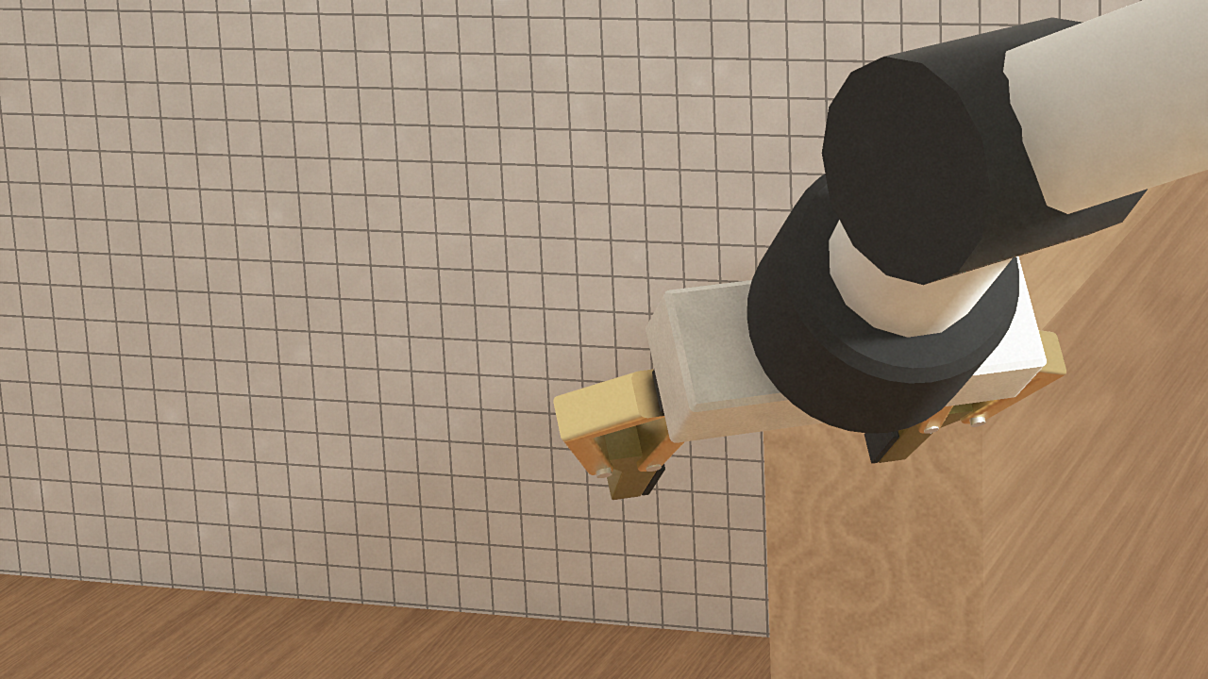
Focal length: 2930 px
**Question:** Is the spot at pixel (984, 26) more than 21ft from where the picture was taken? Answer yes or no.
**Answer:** No.

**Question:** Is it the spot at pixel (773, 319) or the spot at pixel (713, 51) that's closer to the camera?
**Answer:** The spot at pixel (773, 319).

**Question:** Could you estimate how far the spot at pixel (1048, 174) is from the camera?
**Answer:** 2.2ft.

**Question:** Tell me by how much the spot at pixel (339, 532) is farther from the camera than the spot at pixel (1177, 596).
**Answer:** 3.1ft.

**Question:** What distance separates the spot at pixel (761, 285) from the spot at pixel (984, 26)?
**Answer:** 6.3ft.

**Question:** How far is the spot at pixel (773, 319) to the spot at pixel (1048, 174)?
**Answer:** 0.4ft.

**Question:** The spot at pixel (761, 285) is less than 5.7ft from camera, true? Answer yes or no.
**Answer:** Yes.

